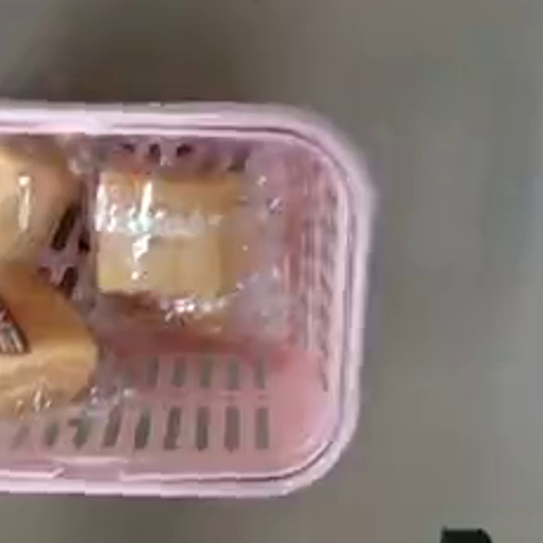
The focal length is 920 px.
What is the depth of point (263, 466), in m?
0.490
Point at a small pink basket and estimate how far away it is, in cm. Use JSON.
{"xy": [223, 421], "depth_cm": 53.1}
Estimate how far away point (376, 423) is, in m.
0.625
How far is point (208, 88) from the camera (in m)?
0.568
